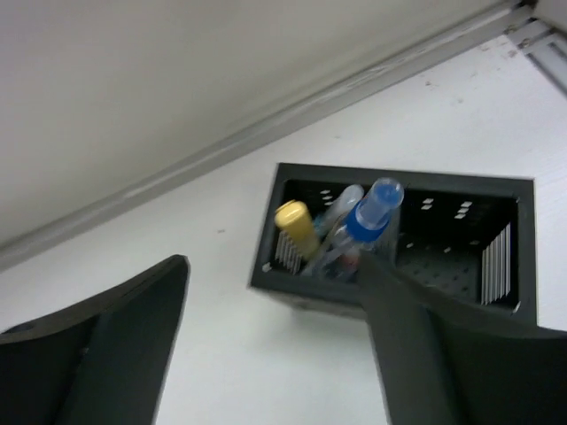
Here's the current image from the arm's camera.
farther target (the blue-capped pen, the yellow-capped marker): the yellow-capped marker
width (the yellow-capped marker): 0.9 in
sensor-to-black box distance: 9.4 in
